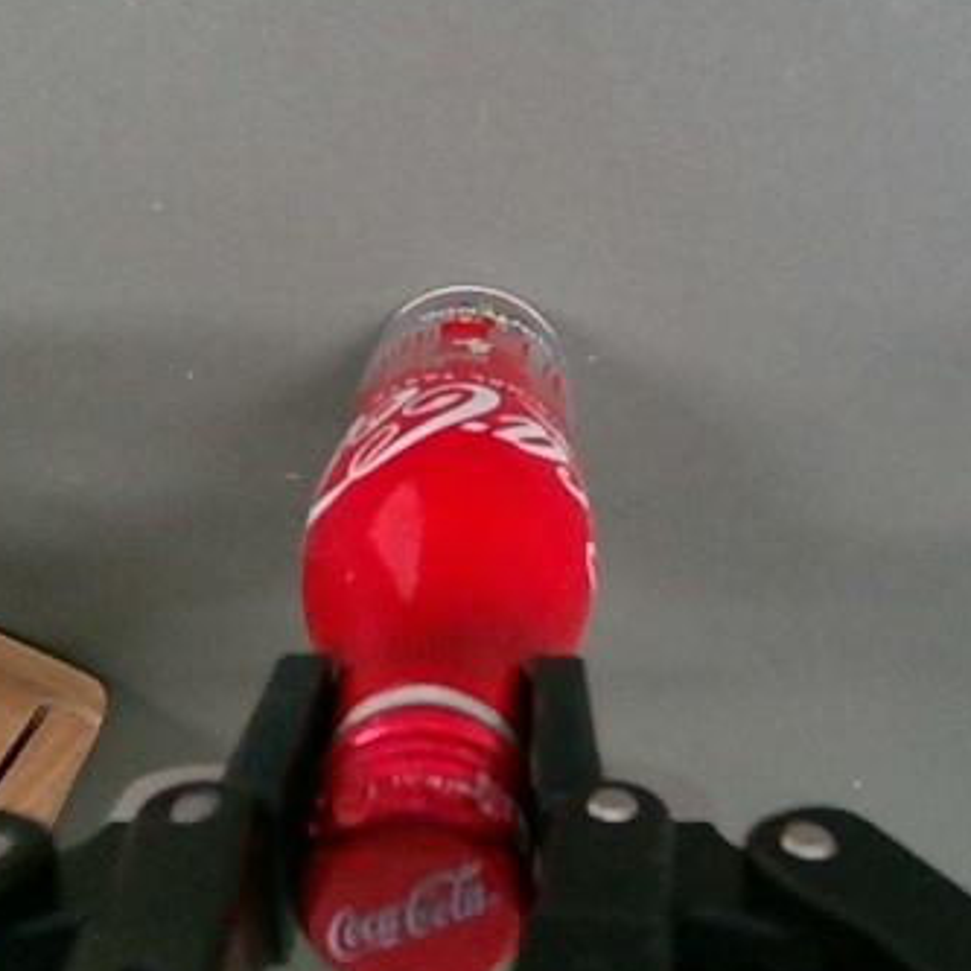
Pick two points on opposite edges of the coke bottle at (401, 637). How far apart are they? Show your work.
Physical size ≈ 3.9 cm
Edges: (307, 629), (571, 653)
Size in the image = √((571 − 307)² + (653 − 629)²) = 265 px
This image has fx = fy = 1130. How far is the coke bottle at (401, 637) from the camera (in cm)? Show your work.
Distance = focal length × physical size / size in the image = 1130 × 3.9 / 265 = 16.6 cm
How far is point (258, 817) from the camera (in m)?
0.112
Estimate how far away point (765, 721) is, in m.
0.331
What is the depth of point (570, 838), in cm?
10.3
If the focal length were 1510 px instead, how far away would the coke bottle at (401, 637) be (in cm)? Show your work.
Distance = focal length × physical size / size in the image = 1510 × 3.9 / 265 = 22.2 cm
